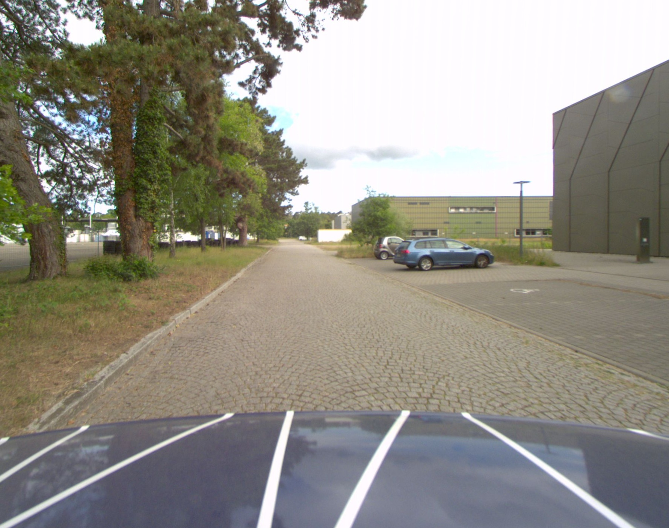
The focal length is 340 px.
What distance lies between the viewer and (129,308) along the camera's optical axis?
6.01m

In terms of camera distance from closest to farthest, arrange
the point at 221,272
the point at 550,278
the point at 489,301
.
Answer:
the point at 489,301, the point at 221,272, the point at 550,278

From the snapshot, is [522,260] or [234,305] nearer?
[234,305]

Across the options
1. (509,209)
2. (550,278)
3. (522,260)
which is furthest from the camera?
(509,209)

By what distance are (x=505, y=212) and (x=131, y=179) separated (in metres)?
87.1

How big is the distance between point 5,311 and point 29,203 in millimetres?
3468

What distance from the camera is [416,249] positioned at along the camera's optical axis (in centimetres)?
1607

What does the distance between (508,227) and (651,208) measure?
67668 millimetres

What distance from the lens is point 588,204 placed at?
23852mm

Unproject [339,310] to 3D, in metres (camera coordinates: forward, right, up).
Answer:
(7.97, 0.06, -1.04)

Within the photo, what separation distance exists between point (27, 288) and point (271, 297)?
20.6ft

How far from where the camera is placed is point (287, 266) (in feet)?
60.6

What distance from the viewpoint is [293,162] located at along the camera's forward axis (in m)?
29.8

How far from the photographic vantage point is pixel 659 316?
26.9 ft

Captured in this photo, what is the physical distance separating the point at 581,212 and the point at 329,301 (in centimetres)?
2290

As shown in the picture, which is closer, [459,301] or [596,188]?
[459,301]

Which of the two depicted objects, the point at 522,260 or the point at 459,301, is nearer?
the point at 459,301

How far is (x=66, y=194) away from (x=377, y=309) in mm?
13222

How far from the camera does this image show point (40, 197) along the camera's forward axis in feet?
25.8

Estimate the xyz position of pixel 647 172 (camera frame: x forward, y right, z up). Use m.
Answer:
(20.21, 16.35, 4.96)

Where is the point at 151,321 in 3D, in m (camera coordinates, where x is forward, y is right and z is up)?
(5.72, -3.24, -1.01)

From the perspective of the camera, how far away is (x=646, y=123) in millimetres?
20088

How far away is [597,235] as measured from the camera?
23.3m
